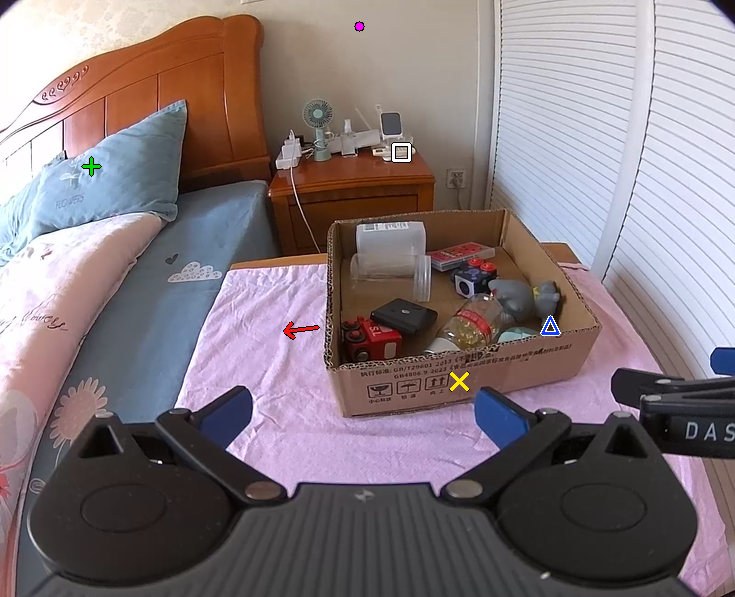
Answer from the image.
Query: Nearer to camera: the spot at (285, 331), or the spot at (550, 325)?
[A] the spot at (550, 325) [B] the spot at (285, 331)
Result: A
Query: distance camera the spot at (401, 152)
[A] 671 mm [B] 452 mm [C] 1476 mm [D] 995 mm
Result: D
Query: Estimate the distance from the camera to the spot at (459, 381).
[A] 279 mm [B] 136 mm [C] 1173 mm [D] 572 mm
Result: A
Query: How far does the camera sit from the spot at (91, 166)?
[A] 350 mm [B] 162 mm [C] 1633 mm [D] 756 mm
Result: D
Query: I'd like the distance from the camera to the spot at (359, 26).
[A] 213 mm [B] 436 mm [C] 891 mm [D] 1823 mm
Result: C
